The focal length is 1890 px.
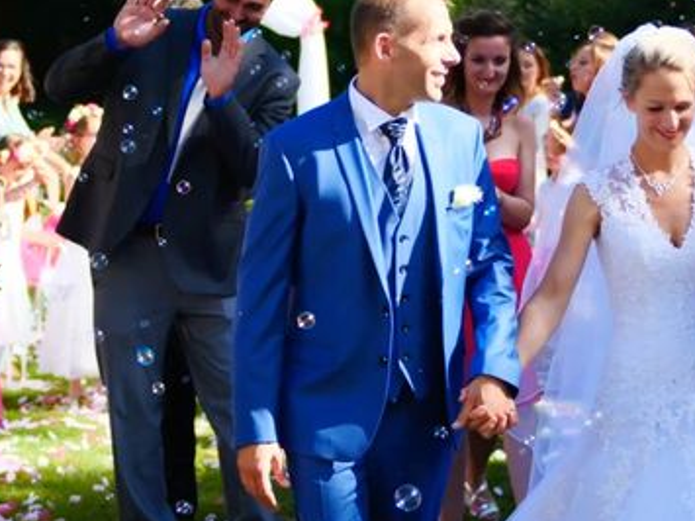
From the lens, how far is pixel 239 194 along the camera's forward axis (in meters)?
7.06

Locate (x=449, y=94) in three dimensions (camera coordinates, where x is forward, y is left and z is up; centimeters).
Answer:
(762, -41, 67)

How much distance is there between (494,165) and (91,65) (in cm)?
170

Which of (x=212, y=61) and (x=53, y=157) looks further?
(x=53, y=157)

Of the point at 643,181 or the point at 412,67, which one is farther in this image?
the point at 643,181

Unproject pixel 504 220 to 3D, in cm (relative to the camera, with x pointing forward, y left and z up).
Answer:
(754, -63, 16)

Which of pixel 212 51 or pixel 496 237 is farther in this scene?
pixel 212 51

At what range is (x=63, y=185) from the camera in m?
13.5

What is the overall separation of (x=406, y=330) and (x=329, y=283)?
0.23 metres

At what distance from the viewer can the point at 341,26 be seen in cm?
2194

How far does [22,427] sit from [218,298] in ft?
13.1

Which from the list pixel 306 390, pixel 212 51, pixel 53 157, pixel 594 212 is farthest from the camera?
pixel 53 157

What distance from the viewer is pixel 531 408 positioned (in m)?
7.41

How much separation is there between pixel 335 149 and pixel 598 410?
139 cm

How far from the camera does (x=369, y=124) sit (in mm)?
4823

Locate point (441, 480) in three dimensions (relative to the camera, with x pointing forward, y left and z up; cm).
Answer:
(491, -24, -57)

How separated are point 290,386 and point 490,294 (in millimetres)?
573

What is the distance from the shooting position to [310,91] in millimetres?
10662

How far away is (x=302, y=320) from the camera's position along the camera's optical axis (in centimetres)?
477

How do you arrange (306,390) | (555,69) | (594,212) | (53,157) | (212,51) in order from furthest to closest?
(555,69) → (53,157) → (212,51) → (594,212) → (306,390)

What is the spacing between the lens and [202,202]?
6932mm

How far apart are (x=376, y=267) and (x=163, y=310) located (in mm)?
2386

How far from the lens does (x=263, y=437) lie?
15.2ft
